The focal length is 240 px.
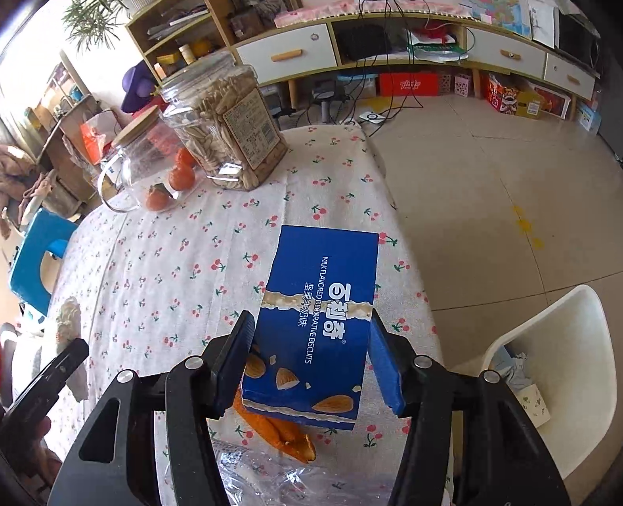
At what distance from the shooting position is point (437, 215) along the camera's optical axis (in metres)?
0.548

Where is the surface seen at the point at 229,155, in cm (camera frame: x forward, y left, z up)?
(23.6, 8.7, 10.4)

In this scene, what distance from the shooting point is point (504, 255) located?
1.467 ft

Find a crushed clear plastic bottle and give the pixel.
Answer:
(262, 472)

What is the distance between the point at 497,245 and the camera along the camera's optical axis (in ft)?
1.522

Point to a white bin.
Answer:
[568,354]

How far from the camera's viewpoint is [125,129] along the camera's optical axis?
238mm

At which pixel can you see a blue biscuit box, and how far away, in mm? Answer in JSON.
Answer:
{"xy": [322, 282], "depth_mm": 120}

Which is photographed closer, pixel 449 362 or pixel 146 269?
pixel 146 269

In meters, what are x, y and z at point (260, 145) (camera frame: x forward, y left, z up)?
(0.248, 0.056, 0.119)

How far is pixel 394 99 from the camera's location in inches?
33.95

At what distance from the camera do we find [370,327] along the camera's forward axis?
0.107 metres

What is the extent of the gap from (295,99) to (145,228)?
2.991 ft

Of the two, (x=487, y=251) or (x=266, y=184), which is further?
(x=487, y=251)

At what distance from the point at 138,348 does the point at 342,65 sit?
1049mm

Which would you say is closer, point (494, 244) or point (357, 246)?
point (357, 246)

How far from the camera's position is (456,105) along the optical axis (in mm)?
773

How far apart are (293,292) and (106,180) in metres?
1.959

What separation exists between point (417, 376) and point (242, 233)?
0.207m

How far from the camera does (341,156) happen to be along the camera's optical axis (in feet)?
0.873
